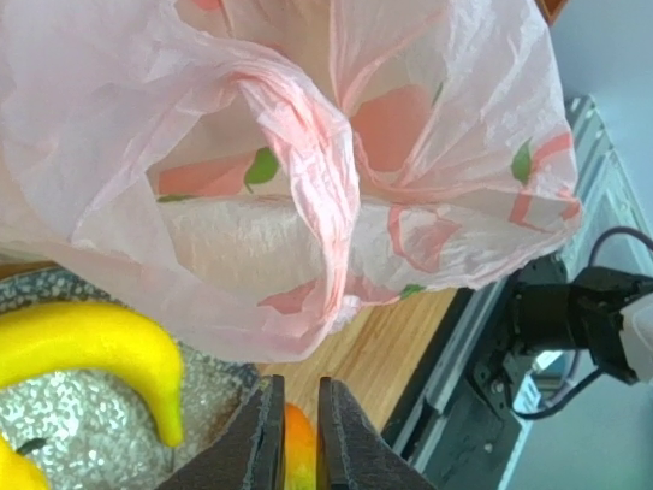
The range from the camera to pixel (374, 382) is 59 centimeters.
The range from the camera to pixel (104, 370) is 40 centimeters.
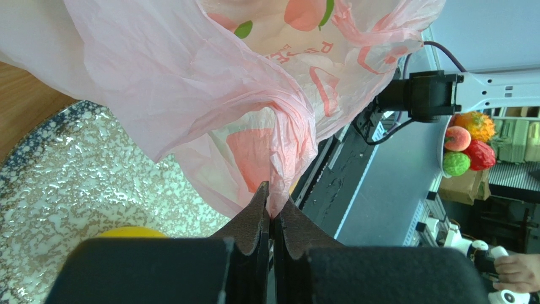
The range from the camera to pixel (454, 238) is 96 centimeters.
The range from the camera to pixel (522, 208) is 376 centimeters.
